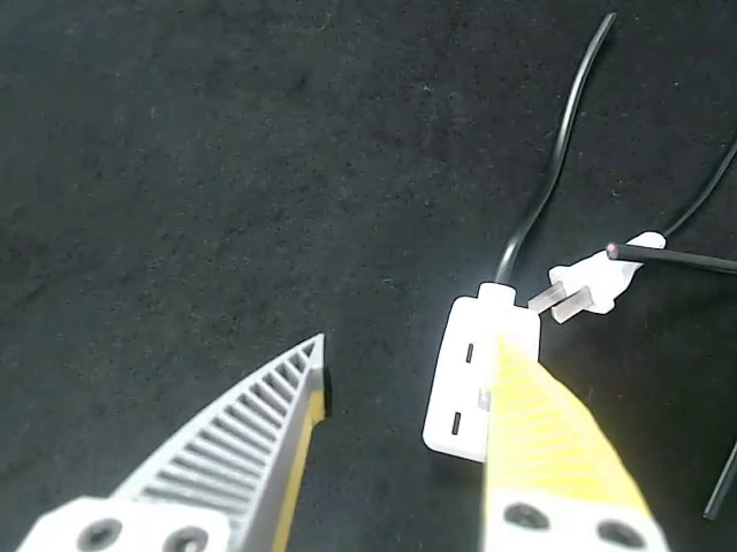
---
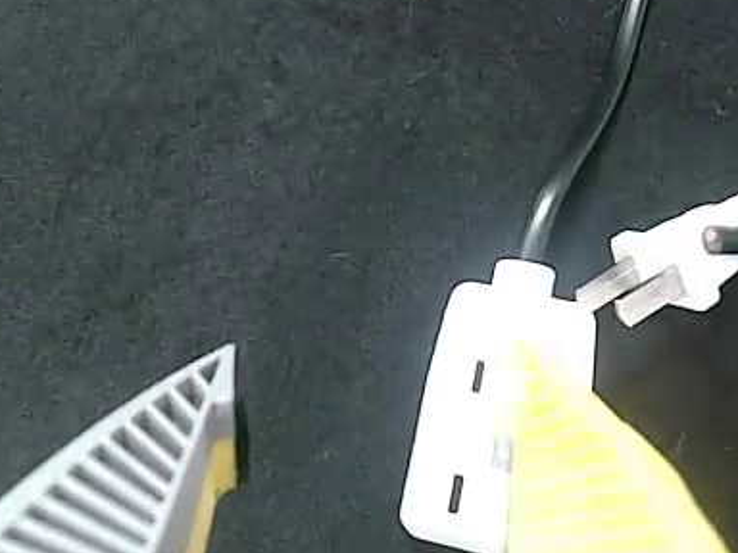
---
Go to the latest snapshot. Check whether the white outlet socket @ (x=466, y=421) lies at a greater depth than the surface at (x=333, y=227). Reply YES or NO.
NO
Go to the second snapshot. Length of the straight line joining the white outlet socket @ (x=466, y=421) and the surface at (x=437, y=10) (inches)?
3.9 inches
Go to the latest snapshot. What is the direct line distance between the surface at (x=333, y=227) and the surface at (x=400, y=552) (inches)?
2.6 inches
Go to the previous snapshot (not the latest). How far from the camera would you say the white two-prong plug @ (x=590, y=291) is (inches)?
6.6 inches
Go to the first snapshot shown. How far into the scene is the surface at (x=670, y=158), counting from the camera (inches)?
7.8 inches
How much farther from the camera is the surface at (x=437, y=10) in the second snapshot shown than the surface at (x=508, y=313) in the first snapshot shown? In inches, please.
1.6 inches
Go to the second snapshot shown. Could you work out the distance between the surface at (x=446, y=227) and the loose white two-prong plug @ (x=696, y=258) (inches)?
1.9 inches
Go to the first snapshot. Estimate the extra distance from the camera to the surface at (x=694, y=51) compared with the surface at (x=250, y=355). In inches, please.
1.2 inches
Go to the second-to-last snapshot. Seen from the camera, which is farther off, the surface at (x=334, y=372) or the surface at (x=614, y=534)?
the surface at (x=334, y=372)
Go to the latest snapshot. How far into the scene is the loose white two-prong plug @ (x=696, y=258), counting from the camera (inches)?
6.9 inches
